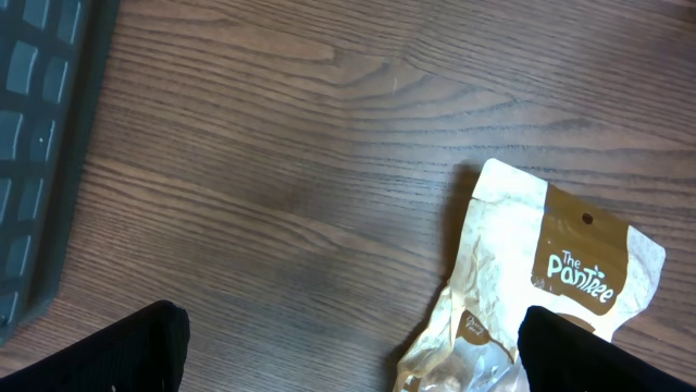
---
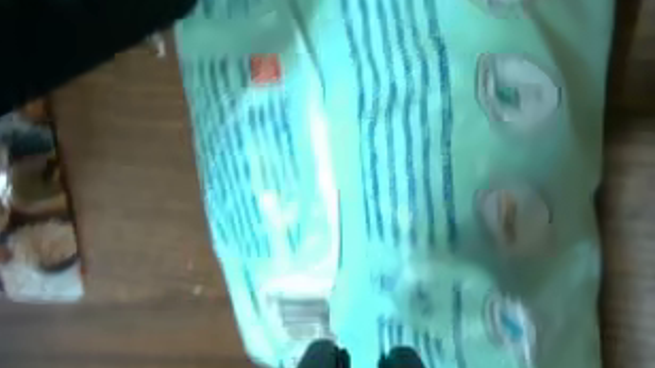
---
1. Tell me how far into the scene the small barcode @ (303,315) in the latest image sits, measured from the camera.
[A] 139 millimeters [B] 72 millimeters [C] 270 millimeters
A
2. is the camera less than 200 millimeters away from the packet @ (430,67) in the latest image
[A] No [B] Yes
B
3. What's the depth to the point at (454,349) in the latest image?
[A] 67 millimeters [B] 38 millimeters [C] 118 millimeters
C
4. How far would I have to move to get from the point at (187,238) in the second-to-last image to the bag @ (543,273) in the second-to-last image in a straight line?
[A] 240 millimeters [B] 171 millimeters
A
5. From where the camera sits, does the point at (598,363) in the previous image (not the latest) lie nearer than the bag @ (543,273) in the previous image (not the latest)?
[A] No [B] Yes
B
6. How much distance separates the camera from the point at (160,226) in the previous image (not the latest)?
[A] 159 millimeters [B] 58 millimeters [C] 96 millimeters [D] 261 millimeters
D
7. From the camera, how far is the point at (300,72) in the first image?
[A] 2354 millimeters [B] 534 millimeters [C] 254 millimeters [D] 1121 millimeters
C
